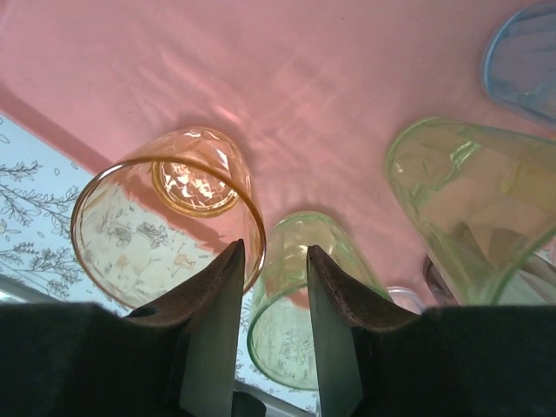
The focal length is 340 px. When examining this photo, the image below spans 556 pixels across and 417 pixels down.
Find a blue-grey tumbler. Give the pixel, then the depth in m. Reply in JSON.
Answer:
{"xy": [526, 61], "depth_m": 0.174}

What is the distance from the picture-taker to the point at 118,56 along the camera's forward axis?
194 millimetres

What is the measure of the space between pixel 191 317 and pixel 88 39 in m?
0.190

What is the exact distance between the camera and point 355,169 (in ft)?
0.773

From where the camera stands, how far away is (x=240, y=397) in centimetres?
32.5

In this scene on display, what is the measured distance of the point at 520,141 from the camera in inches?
5.65

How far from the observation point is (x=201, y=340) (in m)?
0.067

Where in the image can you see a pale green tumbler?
[300,287]

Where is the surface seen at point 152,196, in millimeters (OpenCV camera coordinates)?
(-87, -7, 233)

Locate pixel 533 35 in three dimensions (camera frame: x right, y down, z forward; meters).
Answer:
(0.130, -0.088, 0.173)

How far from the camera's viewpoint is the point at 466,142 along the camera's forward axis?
0.166 m

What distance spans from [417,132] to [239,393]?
0.283 m

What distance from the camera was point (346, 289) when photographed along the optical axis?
93 millimetres

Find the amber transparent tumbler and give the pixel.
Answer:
(166, 218)

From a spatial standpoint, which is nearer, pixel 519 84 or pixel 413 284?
pixel 519 84

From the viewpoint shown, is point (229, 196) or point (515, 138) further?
point (229, 196)

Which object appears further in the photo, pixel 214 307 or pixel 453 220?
pixel 453 220

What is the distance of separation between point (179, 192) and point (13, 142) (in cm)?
10.7

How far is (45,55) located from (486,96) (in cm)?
26.7

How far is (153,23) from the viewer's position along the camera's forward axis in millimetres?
188
